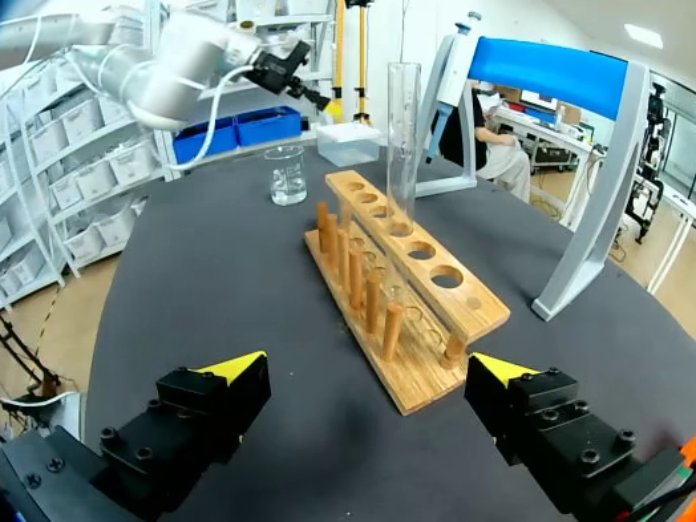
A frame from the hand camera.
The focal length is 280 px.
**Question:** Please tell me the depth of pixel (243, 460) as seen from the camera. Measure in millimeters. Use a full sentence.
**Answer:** Seen from the camera, pixel (243, 460) lies at a depth of 154 millimetres.

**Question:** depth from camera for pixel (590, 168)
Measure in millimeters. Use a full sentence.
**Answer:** From the viewpoint of this photo, pixel (590, 168) is 1151 millimetres away.

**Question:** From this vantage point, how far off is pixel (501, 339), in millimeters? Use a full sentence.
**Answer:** Pixel (501, 339) lies at roughly 222 millimetres from the camera.

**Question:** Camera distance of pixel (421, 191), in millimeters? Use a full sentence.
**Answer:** The depth of pixel (421, 191) is 439 millimetres.

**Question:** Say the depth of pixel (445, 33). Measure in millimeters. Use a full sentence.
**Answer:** Pixel (445, 33) lies at roughly 2015 millimetres from the camera.

